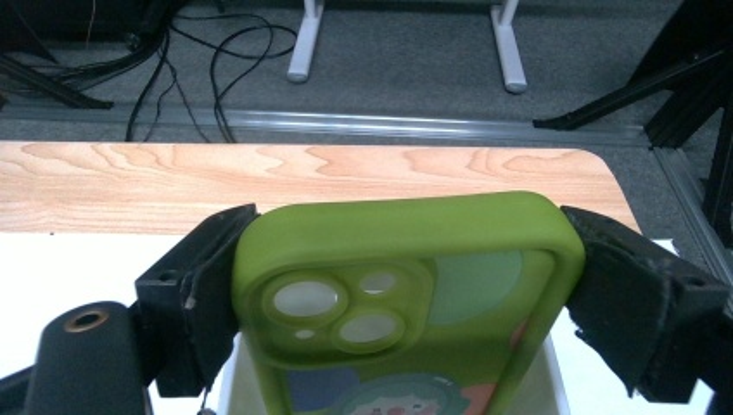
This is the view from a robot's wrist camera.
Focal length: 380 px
<question>Distance of the green phone case @ <407, 286> relative to pixel <71, 128>?
1. 262 cm
2. 471 cm
3. 146 cm
4. 844 cm</question>
<answer>3</answer>
<question>Looking at this photo, is the green phone case @ <407, 286> farther from the camera than pixel <40, 173>?
1. Yes
2. No</question>
<answer>2</answer>
<question>Give me the depth of pixel <71, 128>.
1. 117 cm
2. 282 cm
3. 182 cm</question>
<answer>1</answer>
<question>Quick one: depth of pixel <168, 201>?
1. 47 cm
2. 17 cm
3. 28 cm
4. 77 cm</question>
<answer>3</answer>
